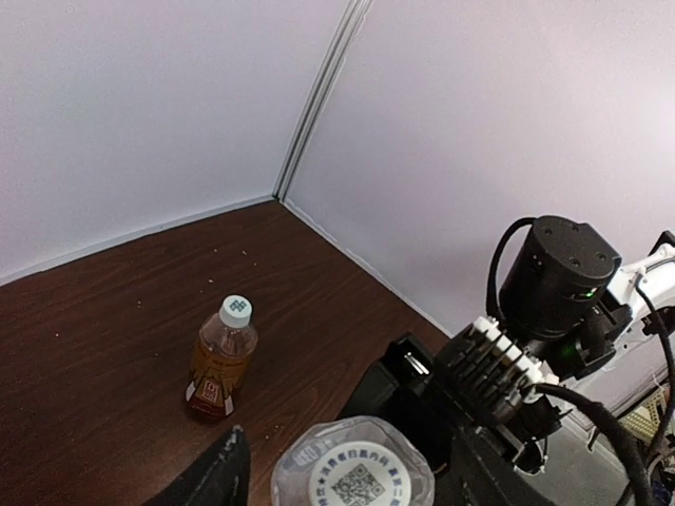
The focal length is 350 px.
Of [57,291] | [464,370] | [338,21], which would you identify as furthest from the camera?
[338,21]

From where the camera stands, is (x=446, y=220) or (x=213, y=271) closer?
(x=213, y=271)

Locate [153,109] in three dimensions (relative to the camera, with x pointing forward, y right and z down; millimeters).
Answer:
(483, -315, -252)

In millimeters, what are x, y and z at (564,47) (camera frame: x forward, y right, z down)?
(491, 406, -401)

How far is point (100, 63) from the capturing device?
14.09 inches

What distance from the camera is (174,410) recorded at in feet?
1.28

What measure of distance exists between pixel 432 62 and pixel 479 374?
2.330 feet

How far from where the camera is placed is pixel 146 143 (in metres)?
0.52

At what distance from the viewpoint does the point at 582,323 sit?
20.5 cm

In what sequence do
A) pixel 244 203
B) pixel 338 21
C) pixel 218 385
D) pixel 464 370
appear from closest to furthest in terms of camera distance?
1. pixel 464 370
2. pixel 218 385
3. pixel 338 21
4. pixel 244 203

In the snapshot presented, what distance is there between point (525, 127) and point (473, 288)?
35.8cm

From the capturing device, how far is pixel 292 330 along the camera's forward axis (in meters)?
0.58

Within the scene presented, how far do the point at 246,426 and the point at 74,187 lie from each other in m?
0.45

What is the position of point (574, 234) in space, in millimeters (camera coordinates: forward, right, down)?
(182, 136, -17)

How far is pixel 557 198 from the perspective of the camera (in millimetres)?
592

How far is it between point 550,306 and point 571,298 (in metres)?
0.01

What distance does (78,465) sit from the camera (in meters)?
0.28

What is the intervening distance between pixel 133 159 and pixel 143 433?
43.2cm

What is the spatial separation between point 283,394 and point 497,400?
42.9cm

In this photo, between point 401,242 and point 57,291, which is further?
point 401,242

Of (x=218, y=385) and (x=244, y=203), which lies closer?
(x=218, y=385)

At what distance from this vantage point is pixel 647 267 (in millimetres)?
267

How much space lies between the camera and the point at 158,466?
0.33 meters
